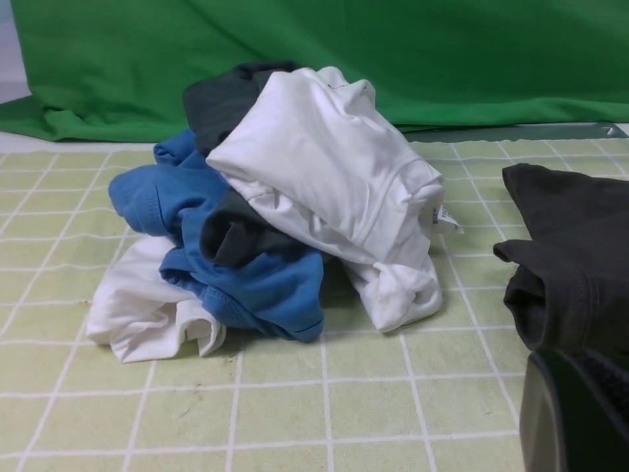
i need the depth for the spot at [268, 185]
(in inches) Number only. 13.7
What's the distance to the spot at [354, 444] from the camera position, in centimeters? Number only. 28.4
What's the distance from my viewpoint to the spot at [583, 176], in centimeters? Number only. 47.9
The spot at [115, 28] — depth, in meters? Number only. 0.593
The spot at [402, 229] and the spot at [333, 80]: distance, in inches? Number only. 5.6
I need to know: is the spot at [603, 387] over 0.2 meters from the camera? no
